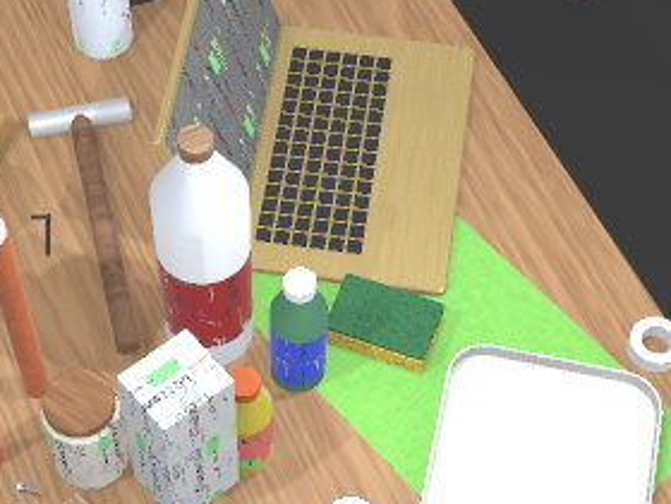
the box at pixel <180, 426> distance from viewpoint: 1.3 m
the point at <101, 380> z-depth: 1.4 m
est. distance the box at pixel <180, 426> to the point at <537, 483>: 0.4 m
